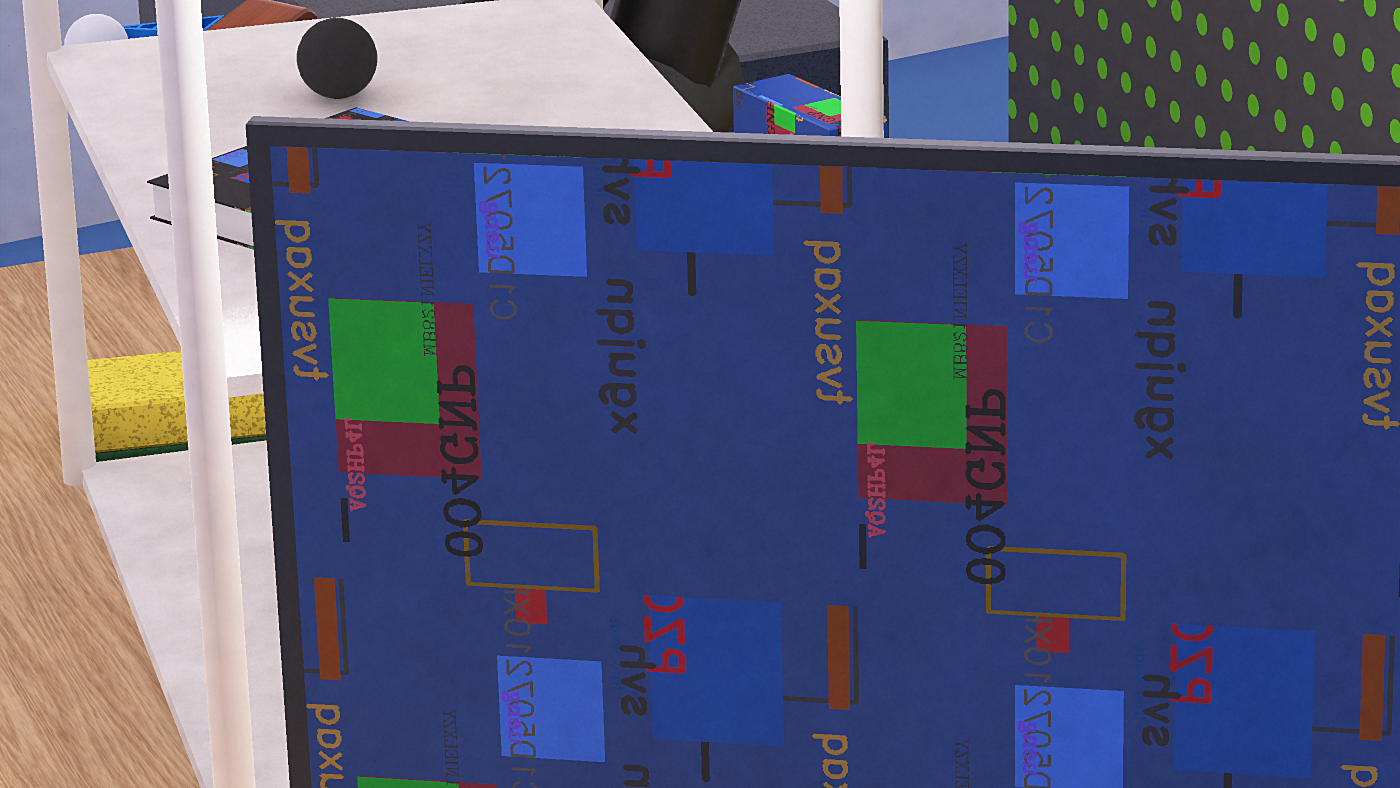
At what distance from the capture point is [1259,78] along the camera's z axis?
260.8 cm

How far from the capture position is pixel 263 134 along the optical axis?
5.376 ft

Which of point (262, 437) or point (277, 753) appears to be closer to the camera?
point (277, 753)

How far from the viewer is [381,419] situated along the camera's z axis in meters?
1.672

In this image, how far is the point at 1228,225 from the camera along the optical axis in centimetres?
158.2

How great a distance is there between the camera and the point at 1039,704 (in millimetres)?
1666

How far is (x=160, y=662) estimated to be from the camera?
2.142m

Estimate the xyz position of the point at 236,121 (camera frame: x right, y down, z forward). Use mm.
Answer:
(-226, -133, 2169)

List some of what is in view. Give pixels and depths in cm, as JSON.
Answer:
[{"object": "ball", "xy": [336, 58], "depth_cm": 217.3}]

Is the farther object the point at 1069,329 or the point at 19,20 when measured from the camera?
the point at 19,20

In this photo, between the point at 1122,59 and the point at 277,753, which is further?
the point at 1122,59

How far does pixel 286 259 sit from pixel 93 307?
98.9 cm

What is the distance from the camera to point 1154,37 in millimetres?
2725

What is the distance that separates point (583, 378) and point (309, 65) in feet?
1.868

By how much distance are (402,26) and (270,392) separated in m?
0.659

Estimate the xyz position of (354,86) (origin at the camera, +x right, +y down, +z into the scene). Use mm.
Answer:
(-169, -151, 2184)

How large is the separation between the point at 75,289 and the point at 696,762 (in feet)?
2.416

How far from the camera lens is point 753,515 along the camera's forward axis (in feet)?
5.442
